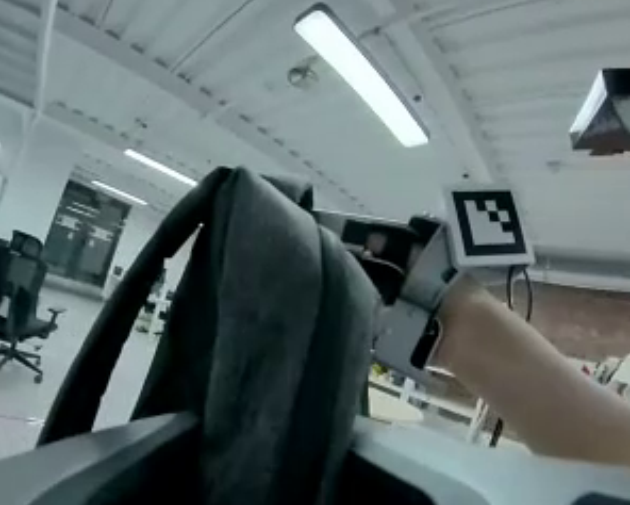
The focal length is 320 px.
Q: What's the distance to the office chair at pixel (x=18, y=299) from the camera position? Measure in m. Round it.
A: 1.8 m
Q: Tell me how far into the scene the spot at pixel (x=386, y=299) sits, measured from the camera. Measure in m. Round it.
A: 0.2 m
Q: distance from camera to the spot at pixel (x=286, y=22)? Measure in m. Round it.
A: 1.9 m
Q: What is the distance between the spot at pixel (x=386, y=299) and the office chair at pixel (x=18, y=299), measured point to point? Measure in m. Round it.
A: 2.7 m
Q: From the camera's viewpoint, is the spot at pixel (x=371, y=237) closer in than the spot at pixel (x=426, y=58)? (yes/no)
A: Yes
Q: Tell me if the spot at pixel (x=405, y=280) is farther away than the spot at pixel (x=224, y=86). (yes/no)
A: No
Q: Distance of the spot at pixel (x=439, y=52) from the lens? Measure in m. Round it.
A: 1.9 m
